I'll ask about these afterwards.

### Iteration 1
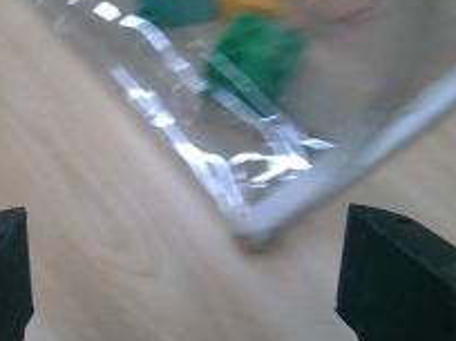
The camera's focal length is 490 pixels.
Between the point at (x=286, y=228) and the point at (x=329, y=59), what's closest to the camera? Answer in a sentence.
Of the point at (x=286, y=228) and the point at (x=329, y=59), the camera is closer to the point at (x=286, y=228).
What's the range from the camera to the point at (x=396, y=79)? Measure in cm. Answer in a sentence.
Along the camera's viewing axis, the point at (x=396, y=79) is 22.8 cm out.
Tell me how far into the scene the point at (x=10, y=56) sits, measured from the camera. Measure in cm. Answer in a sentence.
By my estimate, the point at (x=10, y=56) is 20.1 cm from the camera.
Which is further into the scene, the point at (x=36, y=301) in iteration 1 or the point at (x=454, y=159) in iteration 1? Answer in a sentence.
For the point at (x=36, y=301) in iteration 1 versus the point at (x=454, y=159) in iteration 1, the deeper object is the point at (x=454, y=159) in iteration 1.

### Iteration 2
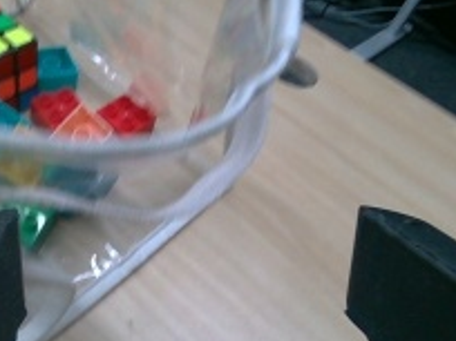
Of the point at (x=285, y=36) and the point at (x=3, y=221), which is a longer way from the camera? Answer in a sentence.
In this photo, of the point at (x=285, y=36) and the point at (x=3, y=221), the more distant one is the point at (x=285, y=36).
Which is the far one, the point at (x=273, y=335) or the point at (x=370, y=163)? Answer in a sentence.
Of the pair the point at (x=273, y=335) and the point at (x=370, y=163), the one farther out is the point at (x=370, y=163).
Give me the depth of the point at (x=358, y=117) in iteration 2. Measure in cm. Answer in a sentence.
The camera is separated from the point at (x=358, y=117) in iteration 2 by 45.9 cm.
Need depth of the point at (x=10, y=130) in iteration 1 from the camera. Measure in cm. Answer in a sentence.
The range from the camera to the point at (x=10, y=130) in iteration 1 is 17.9 cm.
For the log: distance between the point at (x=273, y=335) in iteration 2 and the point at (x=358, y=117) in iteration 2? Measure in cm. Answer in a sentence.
The point at (x=273, y=335) in iteration 2 and the point at (x=358, y=117) in iteration 2 are 24.1 cm apart.
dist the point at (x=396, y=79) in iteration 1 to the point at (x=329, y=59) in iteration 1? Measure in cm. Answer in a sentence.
The real-world distance between the point at (x=396, y=79) in iteration 1 and the point at (x=329, y=59) in iteration 1 is approximately 2.9 cm.
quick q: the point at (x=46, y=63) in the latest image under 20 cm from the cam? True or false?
false
